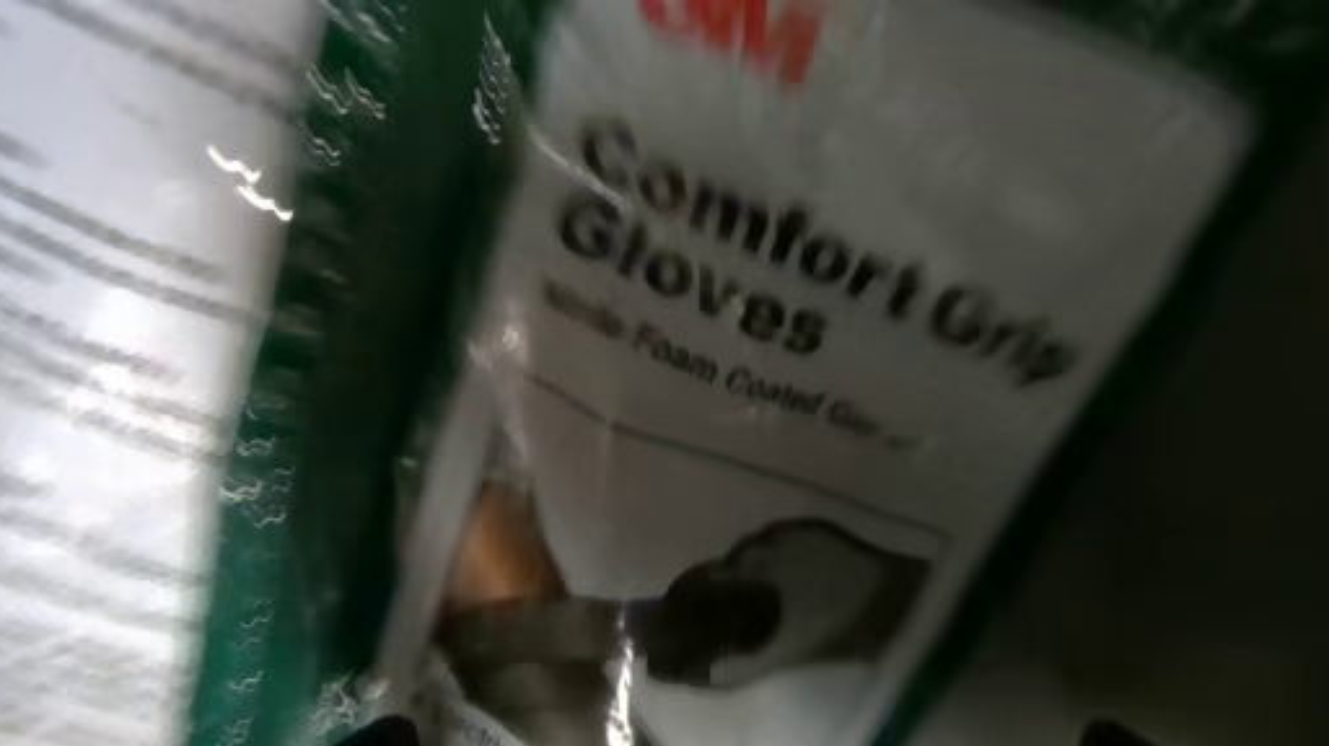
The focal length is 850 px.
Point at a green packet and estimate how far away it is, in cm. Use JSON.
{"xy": [749, 262], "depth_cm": 8.6}
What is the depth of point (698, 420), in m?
0.093
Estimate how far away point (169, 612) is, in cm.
10.4
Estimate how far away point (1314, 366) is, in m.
0.092
